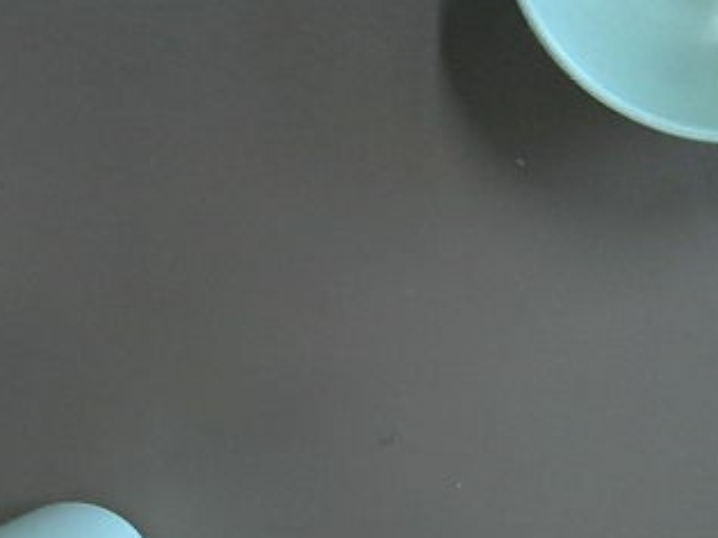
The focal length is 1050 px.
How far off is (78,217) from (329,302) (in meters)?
0.09

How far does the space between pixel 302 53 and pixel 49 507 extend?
17.3 centimetres

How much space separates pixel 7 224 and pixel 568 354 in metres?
0.19

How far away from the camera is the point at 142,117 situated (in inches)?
13.66

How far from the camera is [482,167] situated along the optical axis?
1.142 ft

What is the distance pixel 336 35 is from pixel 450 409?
12.8 cm

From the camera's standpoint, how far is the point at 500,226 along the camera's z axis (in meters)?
0.35

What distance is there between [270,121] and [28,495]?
0.497 ft

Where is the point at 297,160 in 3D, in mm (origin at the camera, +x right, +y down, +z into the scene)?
(-20, -35, 348)

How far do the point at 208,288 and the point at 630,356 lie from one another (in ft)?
0.47

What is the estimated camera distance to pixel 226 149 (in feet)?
1.14

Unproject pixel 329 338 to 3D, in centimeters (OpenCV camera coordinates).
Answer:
(-1.0, 2.3, 35.2)

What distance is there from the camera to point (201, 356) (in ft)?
1.15

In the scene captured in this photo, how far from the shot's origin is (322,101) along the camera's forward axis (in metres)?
0.35

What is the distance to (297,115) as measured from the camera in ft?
1.14

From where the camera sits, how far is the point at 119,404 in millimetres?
353

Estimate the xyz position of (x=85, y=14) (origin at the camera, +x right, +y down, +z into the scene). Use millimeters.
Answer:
(-88, -82, 345)

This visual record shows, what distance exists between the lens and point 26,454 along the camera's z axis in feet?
1.16
